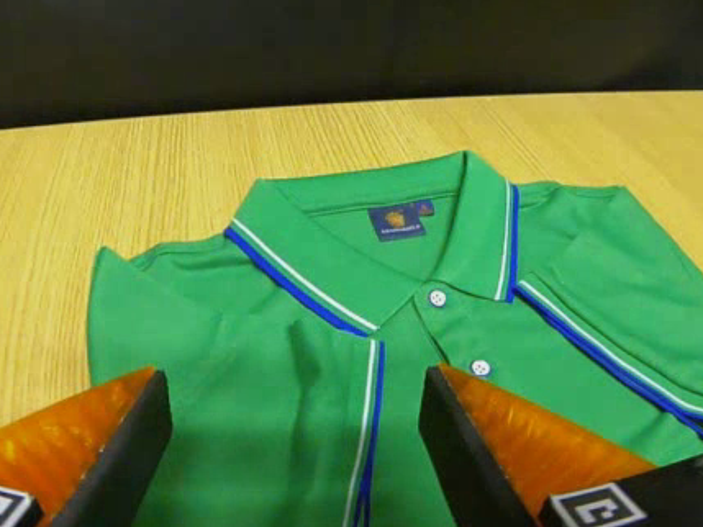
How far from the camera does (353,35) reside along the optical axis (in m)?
0.343

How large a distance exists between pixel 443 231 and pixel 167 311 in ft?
0.476

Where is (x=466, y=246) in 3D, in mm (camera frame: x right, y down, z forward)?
(58, -9, 259)

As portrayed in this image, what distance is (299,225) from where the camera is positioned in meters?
0.265

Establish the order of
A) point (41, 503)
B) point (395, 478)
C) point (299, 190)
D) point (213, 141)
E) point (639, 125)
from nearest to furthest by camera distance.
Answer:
1. point (41, 503)
2. point (395, 478)
3. point (299, 190)
4. point (213, 141)
5. point (639, 125)

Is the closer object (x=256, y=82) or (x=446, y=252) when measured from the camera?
(x=446, y=252)

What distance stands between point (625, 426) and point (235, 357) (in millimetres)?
165

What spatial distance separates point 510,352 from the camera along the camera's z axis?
0.218 metres

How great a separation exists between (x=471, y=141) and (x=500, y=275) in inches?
5.86

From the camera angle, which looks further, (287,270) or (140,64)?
(140,64)

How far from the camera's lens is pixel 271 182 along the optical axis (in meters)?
0.285

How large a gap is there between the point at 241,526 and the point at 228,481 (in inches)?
0.76

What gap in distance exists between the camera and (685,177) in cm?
34.7

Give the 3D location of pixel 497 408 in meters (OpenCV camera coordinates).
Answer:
(0.038, 0.045, 0.131)

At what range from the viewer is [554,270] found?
0.831 feet

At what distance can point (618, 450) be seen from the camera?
0.105 m

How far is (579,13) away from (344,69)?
219 mm

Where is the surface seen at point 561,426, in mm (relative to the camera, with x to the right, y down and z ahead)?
(52, 48, 119)

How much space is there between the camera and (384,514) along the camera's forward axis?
0.165m

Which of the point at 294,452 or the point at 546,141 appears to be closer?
the point at 294,452

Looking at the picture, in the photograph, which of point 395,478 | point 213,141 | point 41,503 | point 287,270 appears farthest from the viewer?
point 213,141

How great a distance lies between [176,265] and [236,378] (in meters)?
0.076

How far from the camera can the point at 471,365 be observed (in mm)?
213
